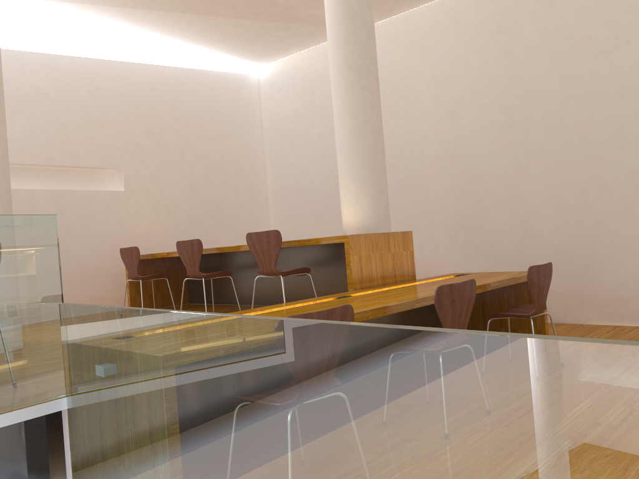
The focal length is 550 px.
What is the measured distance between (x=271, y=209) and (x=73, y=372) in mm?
5934

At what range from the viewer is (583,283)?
5143mm

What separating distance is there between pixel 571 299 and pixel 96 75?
562 centimetres

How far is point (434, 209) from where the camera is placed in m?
6.20

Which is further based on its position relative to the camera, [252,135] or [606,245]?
[252,135]

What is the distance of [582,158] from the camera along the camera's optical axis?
5095 mm

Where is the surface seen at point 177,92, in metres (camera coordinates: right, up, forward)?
(-1.82, 1.89, 7.11)

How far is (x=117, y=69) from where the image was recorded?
6.54 metres

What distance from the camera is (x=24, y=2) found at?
5.56 meters

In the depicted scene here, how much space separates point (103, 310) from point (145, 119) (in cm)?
527

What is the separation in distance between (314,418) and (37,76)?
19.6 feet

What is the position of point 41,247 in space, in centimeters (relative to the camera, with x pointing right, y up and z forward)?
(-115, -3, 230)

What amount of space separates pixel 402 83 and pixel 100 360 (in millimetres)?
5241

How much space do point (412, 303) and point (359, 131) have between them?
223cm

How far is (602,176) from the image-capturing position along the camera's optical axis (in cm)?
499

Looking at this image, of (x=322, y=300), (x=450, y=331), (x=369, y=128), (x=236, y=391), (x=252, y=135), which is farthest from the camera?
(x=252, y=135)

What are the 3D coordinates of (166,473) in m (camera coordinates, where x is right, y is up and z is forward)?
(-0.46, -0.70, 1.66)

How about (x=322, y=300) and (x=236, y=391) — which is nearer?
(x=236, y=391)

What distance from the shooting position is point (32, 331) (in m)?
2.25

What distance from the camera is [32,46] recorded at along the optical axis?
5.98 metres

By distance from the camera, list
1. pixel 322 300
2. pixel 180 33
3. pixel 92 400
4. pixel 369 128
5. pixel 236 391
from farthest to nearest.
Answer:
1. pixel 180 33
2. pixel 369 128
3. pixel 322 300
4. pixel 92 400
5. pixel 236 391

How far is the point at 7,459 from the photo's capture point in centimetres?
237

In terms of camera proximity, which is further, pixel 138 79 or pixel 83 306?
pixel 138 79
